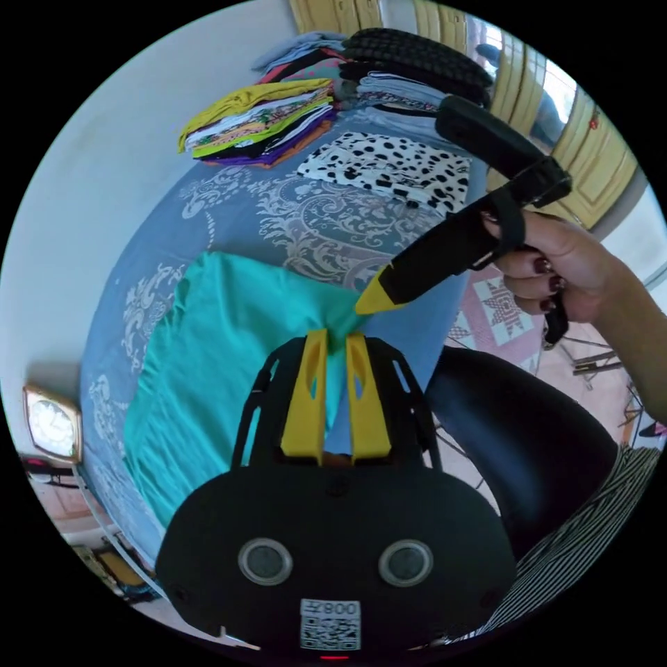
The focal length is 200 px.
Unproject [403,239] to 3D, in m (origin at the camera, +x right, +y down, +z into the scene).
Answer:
(0.158, -0.232, 0.407)

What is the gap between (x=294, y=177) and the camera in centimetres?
51.5

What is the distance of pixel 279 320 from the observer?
0.367 meters

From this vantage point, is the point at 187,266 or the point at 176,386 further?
the point at 187,266

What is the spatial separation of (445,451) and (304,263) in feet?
4.320

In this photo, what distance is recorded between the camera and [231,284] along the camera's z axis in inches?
15.80

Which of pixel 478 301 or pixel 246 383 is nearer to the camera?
pixel 246 383

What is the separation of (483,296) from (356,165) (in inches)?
51.27

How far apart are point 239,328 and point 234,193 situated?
573 millimetres

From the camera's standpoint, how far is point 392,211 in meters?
0.430

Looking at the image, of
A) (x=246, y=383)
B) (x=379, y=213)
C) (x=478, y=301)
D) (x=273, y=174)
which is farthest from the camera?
(x=478, y=301)

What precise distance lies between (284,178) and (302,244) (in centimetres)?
34.4

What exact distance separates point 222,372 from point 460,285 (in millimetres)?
557

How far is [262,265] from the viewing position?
0.398 m

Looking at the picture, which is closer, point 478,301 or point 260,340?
point 260,340

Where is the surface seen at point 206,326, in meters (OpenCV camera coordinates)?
(-0.306, -0.029, 0.403)

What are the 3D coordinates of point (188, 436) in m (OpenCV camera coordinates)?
(-0.356, 0.237, 0.355)

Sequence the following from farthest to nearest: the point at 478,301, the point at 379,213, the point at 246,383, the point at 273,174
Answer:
the point at 478,301 > the point at 273,174 > the point at 379,213 > the point at 246,383

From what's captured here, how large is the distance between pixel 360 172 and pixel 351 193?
0.259ft

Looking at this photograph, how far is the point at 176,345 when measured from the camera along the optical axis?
410mm

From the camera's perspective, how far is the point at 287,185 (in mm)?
507

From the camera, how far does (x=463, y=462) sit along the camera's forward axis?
971 mm

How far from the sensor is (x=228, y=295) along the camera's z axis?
39.6cm
